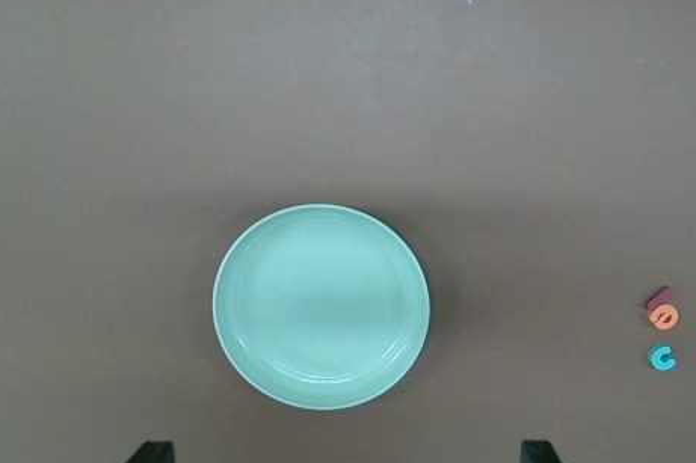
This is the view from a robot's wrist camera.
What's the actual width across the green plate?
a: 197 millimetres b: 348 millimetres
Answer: a: 197 millimetres
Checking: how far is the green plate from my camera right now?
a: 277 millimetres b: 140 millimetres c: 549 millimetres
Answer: c: 549 millimetres
